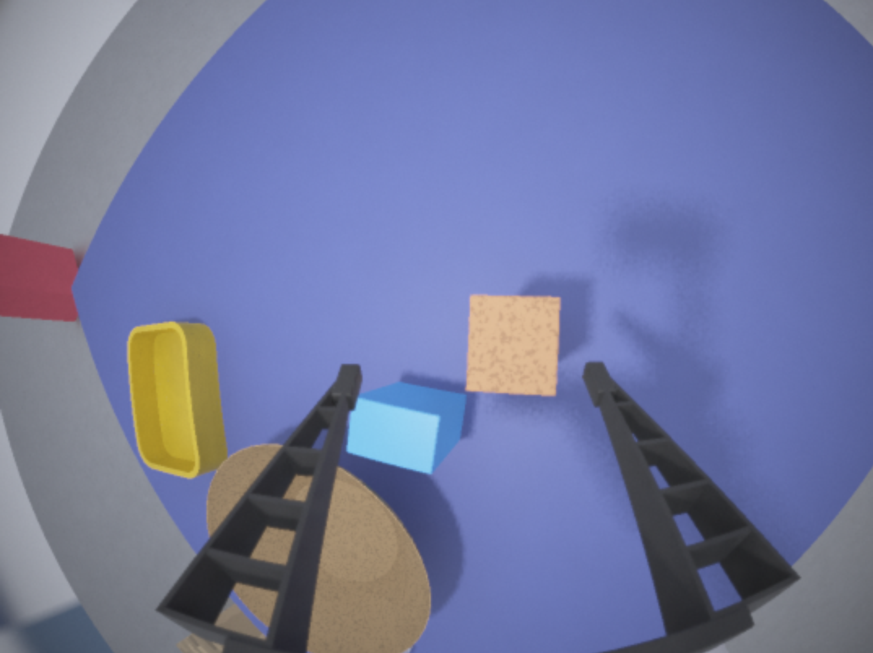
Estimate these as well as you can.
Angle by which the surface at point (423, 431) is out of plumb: 90 deg
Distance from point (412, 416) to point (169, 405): 373 mm
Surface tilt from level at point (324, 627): 56 deg
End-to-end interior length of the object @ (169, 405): 162 mm
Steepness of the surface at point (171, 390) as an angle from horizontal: 0 deg
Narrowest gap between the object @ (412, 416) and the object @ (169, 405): 216 mm
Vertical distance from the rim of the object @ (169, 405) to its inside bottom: 39 mm
